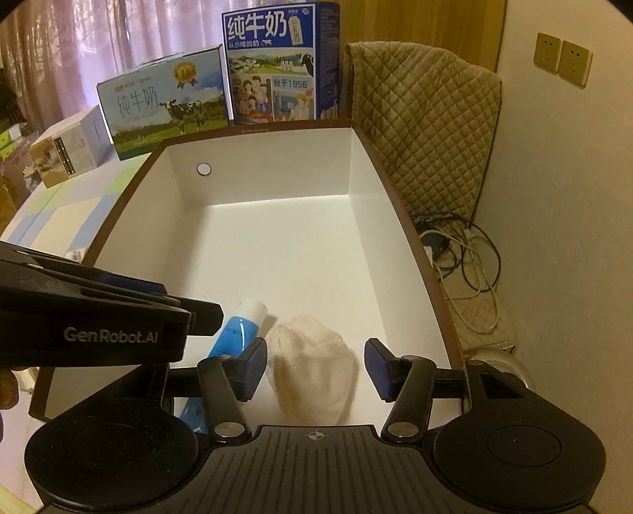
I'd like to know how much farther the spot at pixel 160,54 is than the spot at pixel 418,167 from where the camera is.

34.3 cm

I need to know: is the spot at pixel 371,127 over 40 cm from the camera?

yes

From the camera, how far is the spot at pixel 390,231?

24.0 cm

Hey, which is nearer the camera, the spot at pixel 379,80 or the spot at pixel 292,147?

the spot at pixel 292,147

